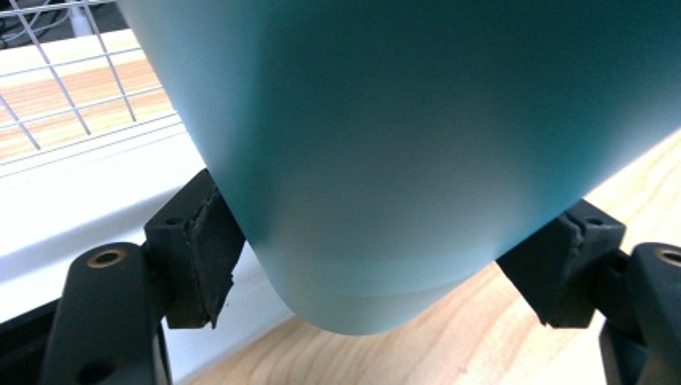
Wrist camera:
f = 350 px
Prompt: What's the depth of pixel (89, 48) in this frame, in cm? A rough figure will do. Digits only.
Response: 28

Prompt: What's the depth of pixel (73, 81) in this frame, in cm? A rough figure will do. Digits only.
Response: 26

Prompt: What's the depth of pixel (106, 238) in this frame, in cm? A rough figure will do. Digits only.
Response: 17

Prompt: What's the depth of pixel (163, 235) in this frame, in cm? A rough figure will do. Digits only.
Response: 7

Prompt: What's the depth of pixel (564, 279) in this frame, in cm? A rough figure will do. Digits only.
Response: 7

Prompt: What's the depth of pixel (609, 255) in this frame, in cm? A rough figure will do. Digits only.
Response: 7

